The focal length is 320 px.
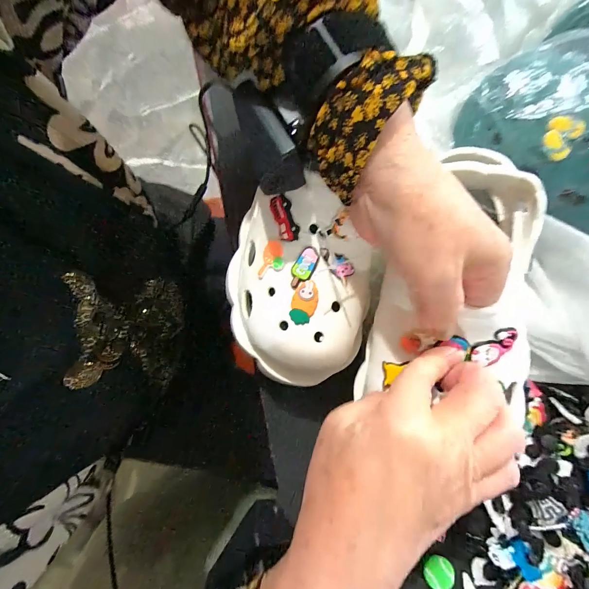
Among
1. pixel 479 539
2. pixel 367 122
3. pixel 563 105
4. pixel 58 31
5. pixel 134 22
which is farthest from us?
pixel 134 22

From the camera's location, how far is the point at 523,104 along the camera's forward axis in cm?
24.0

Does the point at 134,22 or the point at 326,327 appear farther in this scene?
the point at 134,22

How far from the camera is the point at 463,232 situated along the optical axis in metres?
0.151

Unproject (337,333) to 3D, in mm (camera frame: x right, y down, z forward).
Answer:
(30, 28, 224)

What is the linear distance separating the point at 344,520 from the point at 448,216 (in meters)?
0.150

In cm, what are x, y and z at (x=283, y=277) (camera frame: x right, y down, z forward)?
(-0.8, -1.3, 23.0)

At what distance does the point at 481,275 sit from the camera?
0.170 meters

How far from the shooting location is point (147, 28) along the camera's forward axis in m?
1.237

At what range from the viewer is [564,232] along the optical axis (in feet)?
0.804

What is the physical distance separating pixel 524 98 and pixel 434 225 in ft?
0.592

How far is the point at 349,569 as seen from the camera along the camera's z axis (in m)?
0.139

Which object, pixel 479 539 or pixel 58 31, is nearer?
pixel 58 31

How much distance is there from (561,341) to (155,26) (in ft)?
5.334

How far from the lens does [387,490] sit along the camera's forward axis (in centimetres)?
14.3

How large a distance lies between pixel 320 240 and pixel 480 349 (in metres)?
0.126

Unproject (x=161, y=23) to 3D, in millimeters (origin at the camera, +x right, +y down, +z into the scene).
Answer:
(-509, -1035, 1207)

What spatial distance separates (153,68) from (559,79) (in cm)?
151.4

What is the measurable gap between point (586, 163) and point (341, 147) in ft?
0.670

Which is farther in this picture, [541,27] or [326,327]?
[541,27]

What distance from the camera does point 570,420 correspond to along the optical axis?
0.876ft

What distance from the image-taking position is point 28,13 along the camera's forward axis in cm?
15.9

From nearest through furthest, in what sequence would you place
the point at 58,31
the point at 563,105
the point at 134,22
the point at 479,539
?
the point at 58,31 < the point at 563,105 < the point at 479,539 < the point at 134,22
